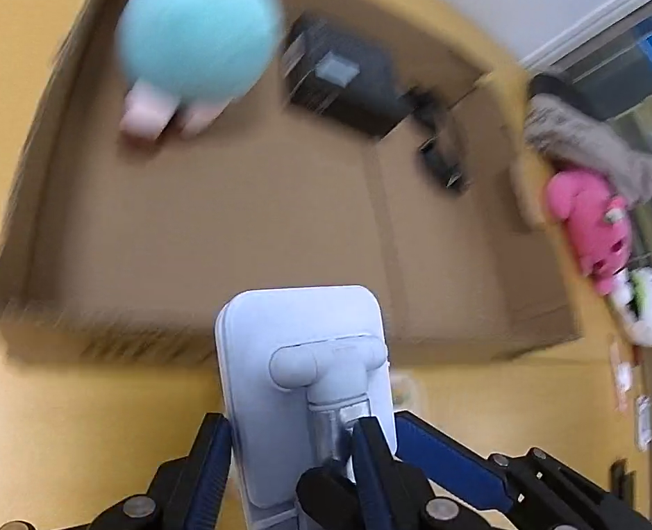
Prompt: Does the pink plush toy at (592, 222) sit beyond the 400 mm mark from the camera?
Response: Yes.

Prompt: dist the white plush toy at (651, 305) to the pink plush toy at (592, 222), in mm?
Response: 245 mm.

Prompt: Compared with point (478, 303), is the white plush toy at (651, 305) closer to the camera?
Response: No.

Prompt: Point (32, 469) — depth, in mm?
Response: 153 mm.

